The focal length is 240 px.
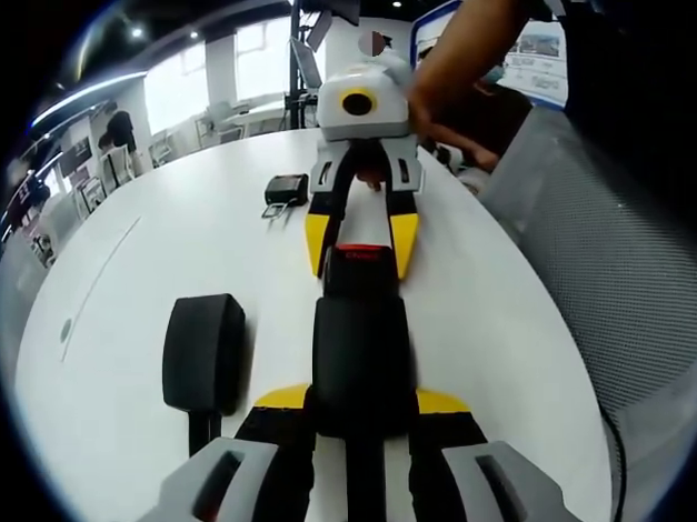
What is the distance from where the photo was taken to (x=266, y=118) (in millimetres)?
1533

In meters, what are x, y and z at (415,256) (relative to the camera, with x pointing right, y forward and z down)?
(0.059, 0.202, -0.005)

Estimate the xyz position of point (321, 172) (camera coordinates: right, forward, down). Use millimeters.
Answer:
(-24, 198, -79)

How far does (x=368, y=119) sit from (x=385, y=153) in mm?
39

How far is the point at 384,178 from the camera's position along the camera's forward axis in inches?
9.42

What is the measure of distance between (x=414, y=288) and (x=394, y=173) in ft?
0.311

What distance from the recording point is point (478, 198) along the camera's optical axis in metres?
0.295

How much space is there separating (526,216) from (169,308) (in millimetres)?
396

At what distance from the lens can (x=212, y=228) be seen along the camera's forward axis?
0.249 meters

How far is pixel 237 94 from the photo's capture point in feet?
9.621

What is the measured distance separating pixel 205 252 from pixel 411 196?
0.685 ft

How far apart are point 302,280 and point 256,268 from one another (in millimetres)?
48

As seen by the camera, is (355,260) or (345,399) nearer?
(345,399)

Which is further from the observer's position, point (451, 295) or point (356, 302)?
point (451, 295)

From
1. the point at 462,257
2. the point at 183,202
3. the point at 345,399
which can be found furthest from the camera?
the point at 183,202

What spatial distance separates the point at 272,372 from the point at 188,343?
5.7 centimetres

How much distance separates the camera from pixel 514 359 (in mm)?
124

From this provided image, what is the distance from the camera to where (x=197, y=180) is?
39.3 centimetres

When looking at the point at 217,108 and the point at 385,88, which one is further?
the point at 217,108

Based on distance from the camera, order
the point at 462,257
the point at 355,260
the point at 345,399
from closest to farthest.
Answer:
the point at 345,399 < the point at 355,260 < the point at 462,257

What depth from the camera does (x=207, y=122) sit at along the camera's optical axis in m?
3.051

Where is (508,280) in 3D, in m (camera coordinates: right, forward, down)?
(0.145, 0.177, 0.015)

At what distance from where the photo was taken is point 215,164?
0.454 m
